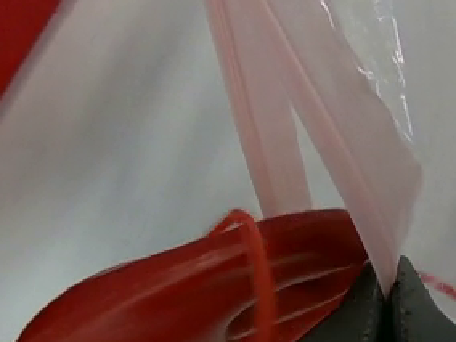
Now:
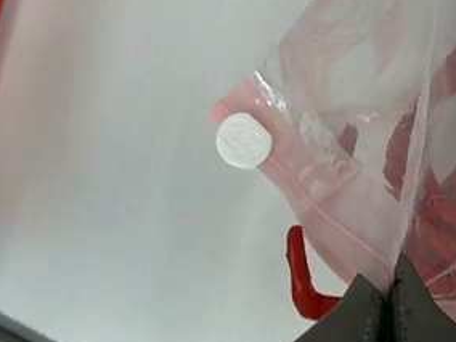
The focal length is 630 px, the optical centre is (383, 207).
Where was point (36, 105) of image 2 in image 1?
[29, 151]
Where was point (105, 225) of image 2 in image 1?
[60, 266]
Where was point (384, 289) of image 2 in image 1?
on the gripper
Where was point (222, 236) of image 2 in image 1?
hidden
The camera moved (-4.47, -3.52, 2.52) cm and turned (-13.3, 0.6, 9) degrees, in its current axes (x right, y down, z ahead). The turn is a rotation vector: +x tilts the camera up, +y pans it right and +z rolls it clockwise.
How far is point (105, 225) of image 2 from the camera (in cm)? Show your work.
In image 1: (60, 266)
Lens distortion: small
Without the rotation = (60, 266) rotated by (13.3, -0.6, -9) degrees = (55, 170)
Parallax in y = 170 - 225 = -55 px
Pixels from centre = 170 - 207 = -37 px
Depth = (focal length · move down - pixels from centre · move ahead) / parallax = (630 · (-3.52) - (-37) · 2.52) / (-55) = (-2217.6 - (-93.24)) / (-55) = -2124.36 / (-55) = 38.6 cm
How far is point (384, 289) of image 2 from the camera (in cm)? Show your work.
In image 1: it moves with the camera, so can't triangulate
Depth ≈ 12.8 cm
